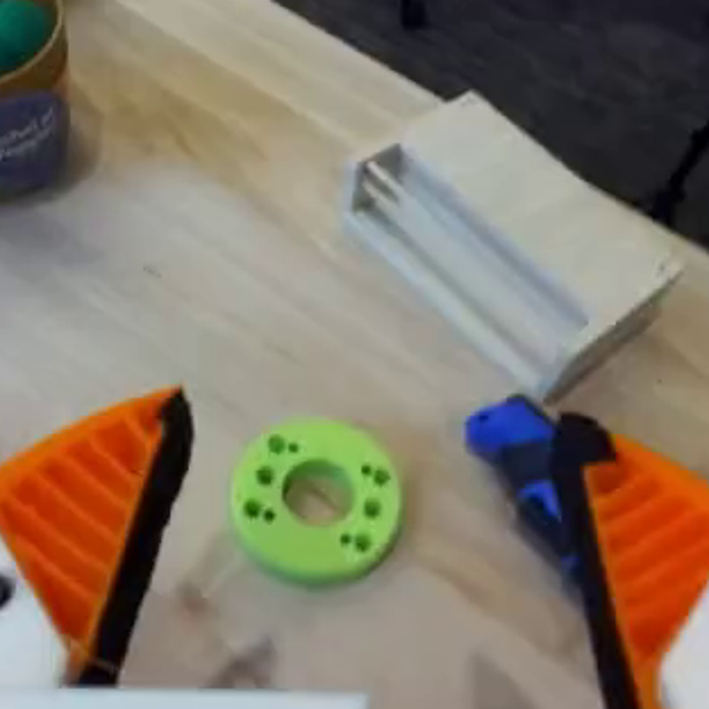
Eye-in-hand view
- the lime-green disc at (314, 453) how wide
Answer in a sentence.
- In reality, the lime-green disc at (314, 453) is 3.3 inches wide.
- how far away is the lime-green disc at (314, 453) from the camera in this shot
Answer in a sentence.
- Seen from the camera, the lime-green disc at (314, 453) lies at a depth of 17.1 inches.
